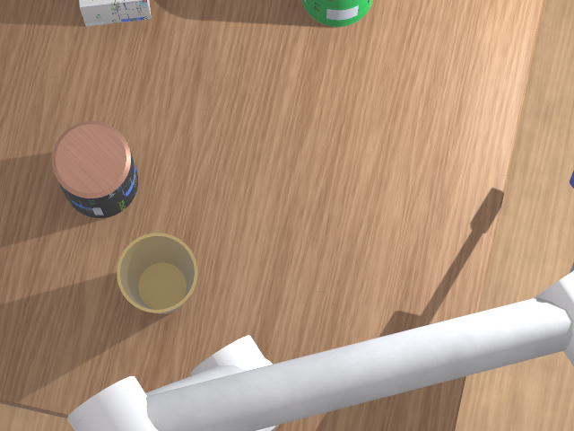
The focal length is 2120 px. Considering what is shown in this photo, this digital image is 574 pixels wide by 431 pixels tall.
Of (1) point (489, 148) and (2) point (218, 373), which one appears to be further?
(1) point (489, 148)

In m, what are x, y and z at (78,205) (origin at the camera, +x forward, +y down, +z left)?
(2.024, -0.010, 0.199)

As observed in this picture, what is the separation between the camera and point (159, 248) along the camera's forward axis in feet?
6.618

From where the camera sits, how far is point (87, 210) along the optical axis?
2036mm

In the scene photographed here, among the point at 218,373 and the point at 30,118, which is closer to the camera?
the point at 218,373

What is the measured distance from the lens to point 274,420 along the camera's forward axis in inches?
68.17

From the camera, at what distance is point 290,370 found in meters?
1.735

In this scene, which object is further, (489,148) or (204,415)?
(489,148)

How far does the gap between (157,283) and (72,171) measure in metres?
0.157

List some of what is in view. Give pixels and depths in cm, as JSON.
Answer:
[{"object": "can", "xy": [95, 169], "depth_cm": 197.1}]

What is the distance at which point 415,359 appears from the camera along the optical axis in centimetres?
175.0

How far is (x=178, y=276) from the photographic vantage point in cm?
206.0

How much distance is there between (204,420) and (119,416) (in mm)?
70

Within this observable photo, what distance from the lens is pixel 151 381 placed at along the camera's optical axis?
204.5 centimetres

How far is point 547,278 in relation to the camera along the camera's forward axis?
276.0 centimetres

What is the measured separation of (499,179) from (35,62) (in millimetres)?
474

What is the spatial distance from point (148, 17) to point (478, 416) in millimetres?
862

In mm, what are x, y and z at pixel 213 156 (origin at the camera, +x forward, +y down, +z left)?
(2086, -58, 73)
